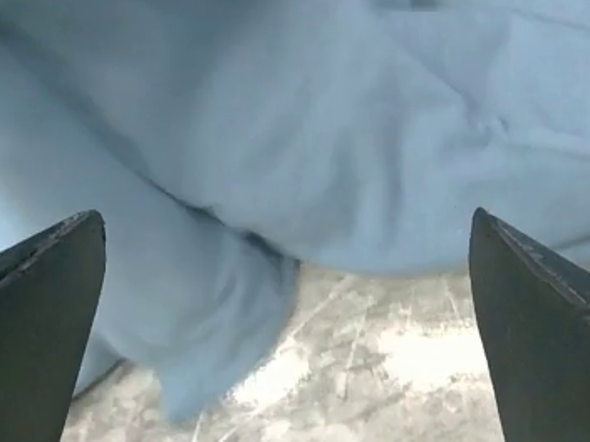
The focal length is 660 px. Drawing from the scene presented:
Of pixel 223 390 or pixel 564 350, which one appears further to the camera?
pixel 223 390

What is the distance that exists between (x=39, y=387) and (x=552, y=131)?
22.5 centimetres

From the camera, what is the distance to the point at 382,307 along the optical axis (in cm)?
30.9

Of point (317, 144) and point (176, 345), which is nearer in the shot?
point (317, 144)

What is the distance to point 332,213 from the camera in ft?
0.983

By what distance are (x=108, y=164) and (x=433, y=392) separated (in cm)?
17.0

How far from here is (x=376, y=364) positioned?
0.304 m

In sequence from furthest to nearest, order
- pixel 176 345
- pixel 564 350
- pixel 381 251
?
pixel 176 345
pixel 381 251
pixel 564 350

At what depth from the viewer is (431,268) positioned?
0.290 metres

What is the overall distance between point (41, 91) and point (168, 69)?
5.1 cm

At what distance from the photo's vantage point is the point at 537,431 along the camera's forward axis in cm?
10.8

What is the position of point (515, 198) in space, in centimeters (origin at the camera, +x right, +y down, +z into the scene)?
(9.2, -1.0, 27.5)

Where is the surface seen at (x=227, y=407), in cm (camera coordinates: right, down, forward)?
(-3.4, 9.2, 33.9)

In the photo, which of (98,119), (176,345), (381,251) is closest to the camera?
(98,119)

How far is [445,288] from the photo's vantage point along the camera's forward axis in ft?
0.969

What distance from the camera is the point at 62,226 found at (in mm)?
133

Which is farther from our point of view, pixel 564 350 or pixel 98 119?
pixel 98 119

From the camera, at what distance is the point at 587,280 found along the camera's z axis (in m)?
0.103

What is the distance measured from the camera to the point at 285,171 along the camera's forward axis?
29.2cm

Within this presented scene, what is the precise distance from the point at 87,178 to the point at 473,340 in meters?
0.177

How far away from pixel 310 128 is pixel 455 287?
95mm

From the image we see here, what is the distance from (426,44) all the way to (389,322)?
0.131 metres

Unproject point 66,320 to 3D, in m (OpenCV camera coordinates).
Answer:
(-0.044, 0.019, 0.129)
